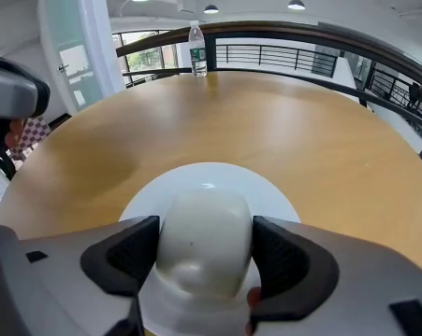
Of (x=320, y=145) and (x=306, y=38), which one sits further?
(x=306, y=38)

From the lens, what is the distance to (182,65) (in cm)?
531.1

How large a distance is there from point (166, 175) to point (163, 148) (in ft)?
0.218

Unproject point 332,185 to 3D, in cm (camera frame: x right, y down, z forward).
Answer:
(14.1, 2.4, 13.7)

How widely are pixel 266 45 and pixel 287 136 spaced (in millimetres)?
5967

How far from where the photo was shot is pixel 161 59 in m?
4.503

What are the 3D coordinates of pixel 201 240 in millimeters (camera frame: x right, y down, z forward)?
(-5, 39, 73)

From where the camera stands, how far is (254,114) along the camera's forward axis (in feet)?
0.852

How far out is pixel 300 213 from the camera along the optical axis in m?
0.122

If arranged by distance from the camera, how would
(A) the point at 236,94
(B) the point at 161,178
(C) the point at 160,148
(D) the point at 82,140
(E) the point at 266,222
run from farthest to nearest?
(A) the point at 236,94 → (D) the point at 82,140 → (C) the point at 160,148 → (B) the point at 161,178 → (E) the point at 266,222

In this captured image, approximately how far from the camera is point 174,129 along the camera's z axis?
23.7cm

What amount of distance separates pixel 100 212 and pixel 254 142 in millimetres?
215

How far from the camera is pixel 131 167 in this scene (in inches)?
6.93

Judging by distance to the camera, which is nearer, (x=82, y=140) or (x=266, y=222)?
(x=266, y=222)

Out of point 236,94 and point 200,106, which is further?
point 236,94

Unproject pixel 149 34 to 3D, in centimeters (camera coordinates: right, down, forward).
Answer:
(-226.1, -480.0, 350.6)

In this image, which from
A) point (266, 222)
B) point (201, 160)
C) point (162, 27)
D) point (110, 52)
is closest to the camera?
point (266, 222)

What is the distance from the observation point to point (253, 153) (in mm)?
182

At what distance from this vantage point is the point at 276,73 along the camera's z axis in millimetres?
538

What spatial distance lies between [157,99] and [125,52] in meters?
0.965

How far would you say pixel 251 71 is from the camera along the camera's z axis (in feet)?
1.903

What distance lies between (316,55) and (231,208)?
6283mm

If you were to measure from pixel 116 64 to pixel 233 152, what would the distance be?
3.743 ft
